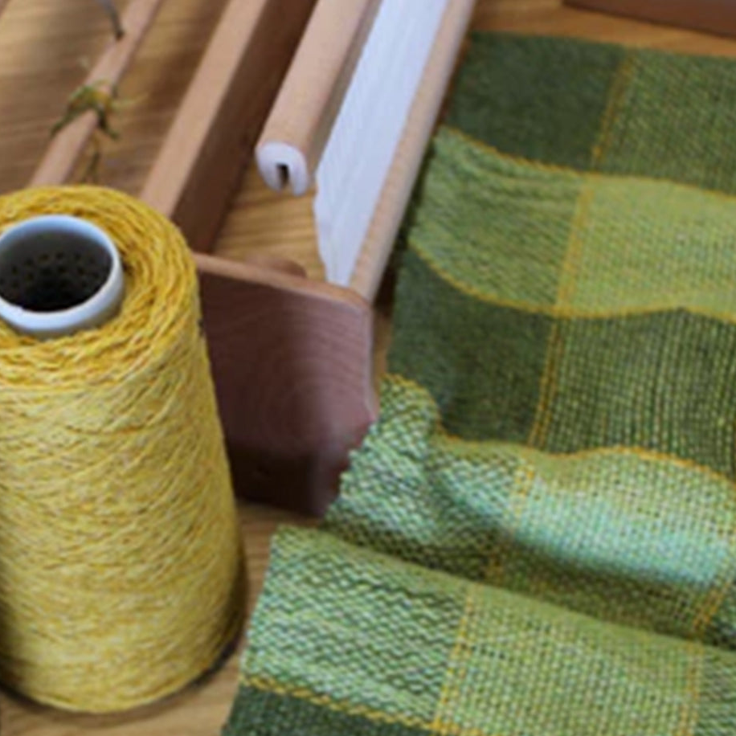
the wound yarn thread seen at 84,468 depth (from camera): 773 mm.
